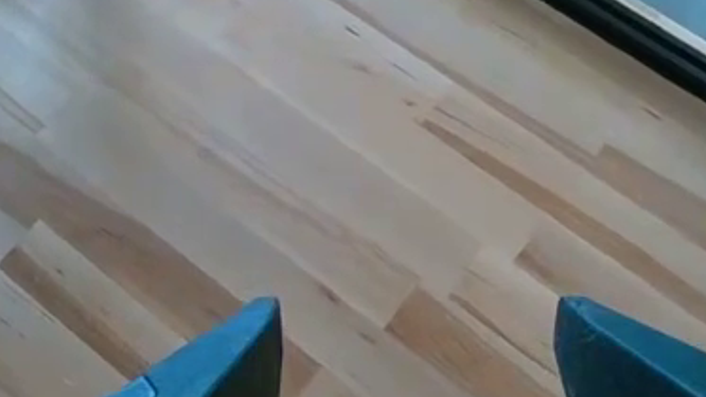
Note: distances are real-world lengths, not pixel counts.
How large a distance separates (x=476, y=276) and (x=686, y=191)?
0.534 ft

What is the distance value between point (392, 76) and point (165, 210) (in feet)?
0.637

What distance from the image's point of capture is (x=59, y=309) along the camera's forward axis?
0.436 m

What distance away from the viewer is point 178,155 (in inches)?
18.15

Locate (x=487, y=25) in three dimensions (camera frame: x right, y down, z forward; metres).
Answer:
(0.104, -0.133, 0.472)

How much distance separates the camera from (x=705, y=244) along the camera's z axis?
0.416m

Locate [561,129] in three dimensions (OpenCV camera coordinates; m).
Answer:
(0.153, -0.050, 0.446)

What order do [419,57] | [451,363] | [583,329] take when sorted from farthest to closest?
[419,57] > [451,363] > [583,329]

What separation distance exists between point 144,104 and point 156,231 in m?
0.100

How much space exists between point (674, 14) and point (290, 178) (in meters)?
1.269

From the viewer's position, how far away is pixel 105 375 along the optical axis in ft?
1.381

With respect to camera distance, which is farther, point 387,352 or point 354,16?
point 354,16

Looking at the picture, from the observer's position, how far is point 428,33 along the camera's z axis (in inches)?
18.66

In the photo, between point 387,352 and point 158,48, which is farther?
point 158,48

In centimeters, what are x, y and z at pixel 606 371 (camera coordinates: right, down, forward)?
(3.6, 2.5, 8.6)

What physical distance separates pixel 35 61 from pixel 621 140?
0.450 m

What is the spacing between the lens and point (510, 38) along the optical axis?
18.43 inches

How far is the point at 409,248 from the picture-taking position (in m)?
0.430

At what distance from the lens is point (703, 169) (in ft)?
1.413

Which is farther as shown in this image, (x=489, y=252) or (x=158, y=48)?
(x=158, y=48)

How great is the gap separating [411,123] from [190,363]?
39.1 centimetres

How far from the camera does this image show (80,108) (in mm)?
477

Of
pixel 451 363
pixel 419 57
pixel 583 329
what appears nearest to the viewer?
pixel 583 329
